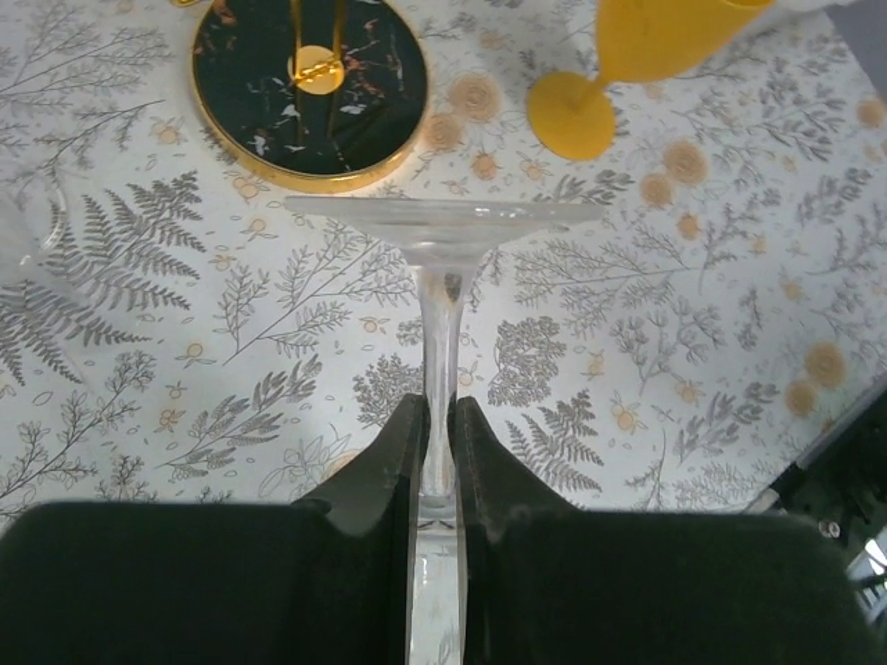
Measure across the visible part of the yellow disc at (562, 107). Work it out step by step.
Actual span ≈ 7.5 cm
Edges: (537, 82), (605, 151)
Span in the image = √((605 − 537)² + (151 − 82)²) = 97 px
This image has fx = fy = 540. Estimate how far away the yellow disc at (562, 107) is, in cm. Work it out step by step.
Distance from the camera = focal length × actual span ÷ span in the image = 540 × 7.5 ÷ 97 = 41.8 cm
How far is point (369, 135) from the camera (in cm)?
35.4
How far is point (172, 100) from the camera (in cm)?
34.5
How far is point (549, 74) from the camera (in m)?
0.419
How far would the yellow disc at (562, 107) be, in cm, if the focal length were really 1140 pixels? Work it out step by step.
Distance from the camera = focal length × actual span ÷ span in the image = 1140 × 7.5 ÷ 97 = 88.1 cm
